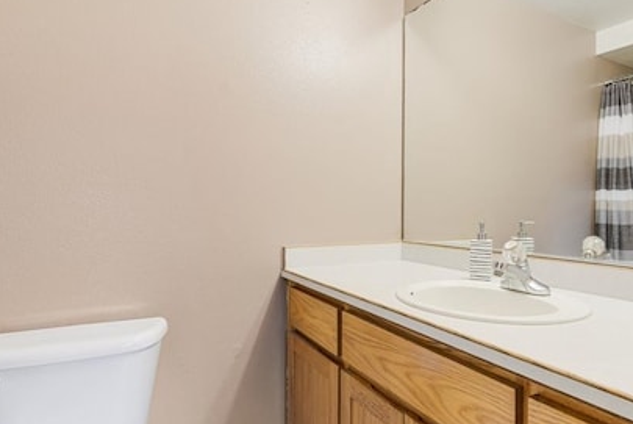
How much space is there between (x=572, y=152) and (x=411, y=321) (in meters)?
0.80

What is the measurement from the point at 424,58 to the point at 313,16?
20.1 inches

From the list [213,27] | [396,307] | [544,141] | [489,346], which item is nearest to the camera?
[489,346]

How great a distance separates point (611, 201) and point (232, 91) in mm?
1304

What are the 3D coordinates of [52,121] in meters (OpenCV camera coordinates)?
(-0.76, -0.27, 1.41)

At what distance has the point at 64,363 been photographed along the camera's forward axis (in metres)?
1.22

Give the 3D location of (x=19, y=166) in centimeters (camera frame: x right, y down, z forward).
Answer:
(-83, -13, 139)

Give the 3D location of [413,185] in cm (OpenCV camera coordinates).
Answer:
(45, -12, 187)

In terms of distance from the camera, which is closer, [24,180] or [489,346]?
[489,346]

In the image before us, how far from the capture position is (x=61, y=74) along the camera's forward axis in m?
1.42

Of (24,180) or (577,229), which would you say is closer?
(577,229)

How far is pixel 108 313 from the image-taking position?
1.47 meters

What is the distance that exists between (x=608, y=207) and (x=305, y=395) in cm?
116

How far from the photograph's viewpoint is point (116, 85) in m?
1.48

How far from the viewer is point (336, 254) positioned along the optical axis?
1.76m

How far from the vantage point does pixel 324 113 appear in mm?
1750

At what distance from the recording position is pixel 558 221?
1238 mm

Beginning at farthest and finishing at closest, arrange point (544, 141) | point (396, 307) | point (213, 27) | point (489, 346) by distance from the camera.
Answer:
point (213, 27)
point (544, 141)
point (396, 307)
point (489, 346)

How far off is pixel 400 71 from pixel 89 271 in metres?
1.42

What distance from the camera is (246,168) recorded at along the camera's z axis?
163cm

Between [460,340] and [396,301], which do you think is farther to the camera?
[396,301]

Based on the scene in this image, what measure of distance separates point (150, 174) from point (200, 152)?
17cm

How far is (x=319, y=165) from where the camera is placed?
1.75 metres
